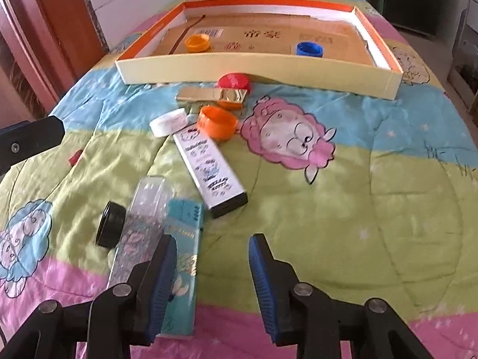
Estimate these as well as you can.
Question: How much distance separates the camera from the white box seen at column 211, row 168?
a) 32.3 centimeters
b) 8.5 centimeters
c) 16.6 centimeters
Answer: c)

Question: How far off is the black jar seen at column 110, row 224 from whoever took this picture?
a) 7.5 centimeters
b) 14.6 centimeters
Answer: b)

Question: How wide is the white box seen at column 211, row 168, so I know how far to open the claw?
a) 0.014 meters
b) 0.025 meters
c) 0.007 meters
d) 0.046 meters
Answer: b)

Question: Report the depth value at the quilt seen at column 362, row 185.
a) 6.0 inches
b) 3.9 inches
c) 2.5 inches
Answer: a)

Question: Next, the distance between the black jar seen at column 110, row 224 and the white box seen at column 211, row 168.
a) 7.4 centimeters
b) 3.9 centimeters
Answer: a)

